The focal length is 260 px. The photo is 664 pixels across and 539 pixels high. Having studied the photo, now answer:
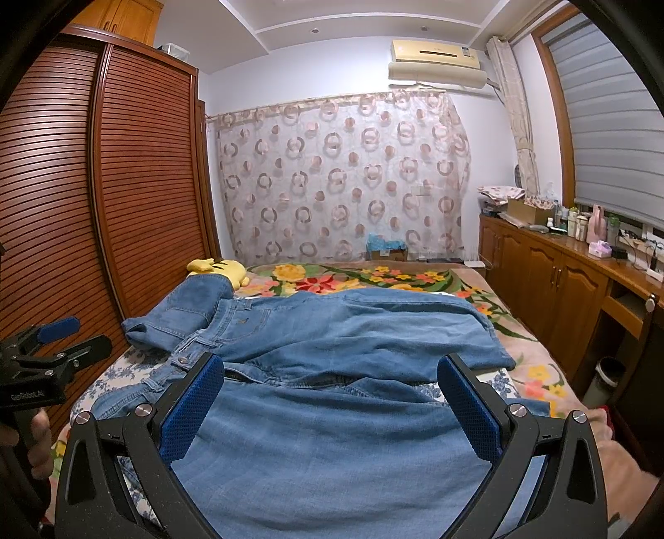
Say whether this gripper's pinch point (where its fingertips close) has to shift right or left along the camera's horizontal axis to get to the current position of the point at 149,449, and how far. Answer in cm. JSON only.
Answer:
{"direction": "left", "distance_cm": 5.1}

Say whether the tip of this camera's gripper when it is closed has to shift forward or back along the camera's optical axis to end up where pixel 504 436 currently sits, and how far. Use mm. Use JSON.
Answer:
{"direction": "back", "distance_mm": 72}

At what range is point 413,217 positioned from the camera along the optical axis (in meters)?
2.018

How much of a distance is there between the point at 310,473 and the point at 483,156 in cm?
232.8

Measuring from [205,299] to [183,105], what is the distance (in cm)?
119.1

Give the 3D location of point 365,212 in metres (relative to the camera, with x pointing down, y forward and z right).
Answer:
(-0.579, 2.078, 0.266)

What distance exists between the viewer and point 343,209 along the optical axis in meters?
2.094

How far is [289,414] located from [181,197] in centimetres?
125.7

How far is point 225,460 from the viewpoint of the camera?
199 millimetres

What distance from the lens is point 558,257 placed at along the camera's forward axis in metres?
0.985

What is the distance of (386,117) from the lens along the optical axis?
5.789 ft

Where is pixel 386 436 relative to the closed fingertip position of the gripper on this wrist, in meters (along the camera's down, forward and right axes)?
(0.115, 0.098, 0.052)

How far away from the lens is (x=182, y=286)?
0.552m

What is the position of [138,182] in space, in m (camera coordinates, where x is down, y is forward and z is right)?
(-0.416, 0.808, -0.797)

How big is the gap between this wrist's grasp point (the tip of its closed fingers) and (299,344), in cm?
23.9

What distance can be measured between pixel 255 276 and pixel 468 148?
188.0 cm

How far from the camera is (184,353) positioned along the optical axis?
1.145 ft

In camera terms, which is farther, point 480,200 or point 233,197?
point 233,197

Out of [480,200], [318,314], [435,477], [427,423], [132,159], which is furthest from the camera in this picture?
[480,200]

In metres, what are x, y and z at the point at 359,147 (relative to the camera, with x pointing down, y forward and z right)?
(-1.078, 1.895, 0.215)

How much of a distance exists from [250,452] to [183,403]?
0.604ft

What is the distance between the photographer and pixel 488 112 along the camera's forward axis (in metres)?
1.567

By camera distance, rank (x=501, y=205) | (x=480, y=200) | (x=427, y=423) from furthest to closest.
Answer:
(x=480, y=200), (x=501, y=205), (x=427, y=423)

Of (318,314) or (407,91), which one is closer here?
(318,314)

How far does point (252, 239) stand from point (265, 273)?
35.95 inches

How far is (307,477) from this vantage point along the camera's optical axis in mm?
187

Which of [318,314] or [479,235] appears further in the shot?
[479,235]
